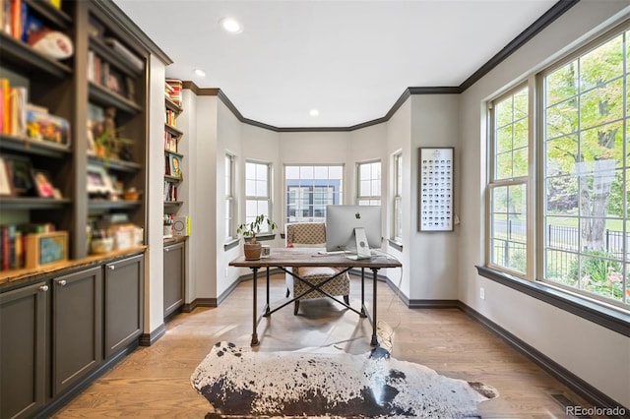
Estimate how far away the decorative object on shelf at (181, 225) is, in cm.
316.4
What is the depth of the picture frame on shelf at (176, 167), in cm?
305.4
